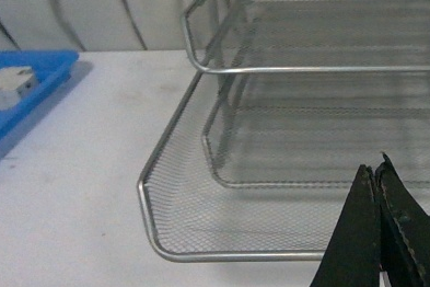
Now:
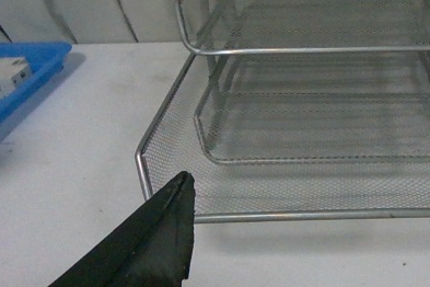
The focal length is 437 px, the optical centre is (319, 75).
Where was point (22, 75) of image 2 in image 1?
[28, 85]
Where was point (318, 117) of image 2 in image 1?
[333, 133]
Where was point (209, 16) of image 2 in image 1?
[218, 29]
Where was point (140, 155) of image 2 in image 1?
[143, 184]
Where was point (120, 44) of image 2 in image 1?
[128, 52]
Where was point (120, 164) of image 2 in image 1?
[125, 183]
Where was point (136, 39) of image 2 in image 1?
[144, 47]
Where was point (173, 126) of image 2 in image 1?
[178, 150]
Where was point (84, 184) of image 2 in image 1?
[87, 204]
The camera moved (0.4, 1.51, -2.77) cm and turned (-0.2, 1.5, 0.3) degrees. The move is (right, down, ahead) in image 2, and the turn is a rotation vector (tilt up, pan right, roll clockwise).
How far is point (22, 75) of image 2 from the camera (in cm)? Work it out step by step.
Match in image 1: (28, 85)
Lens distortion: too large to triangulate
Estimated depth ≈ 62.3 cm
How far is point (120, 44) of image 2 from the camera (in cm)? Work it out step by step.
Match in image 1: (128, 52)
Lens distortion: small
Corrected for the turn = (128, 52) rotated by (0.2, -1.5, -0.3) degrees = (114, 51)
Parallax in y = 51 - 44 = 7 px, too small to triangulate
Estimated depth ≈ 76.0 cm
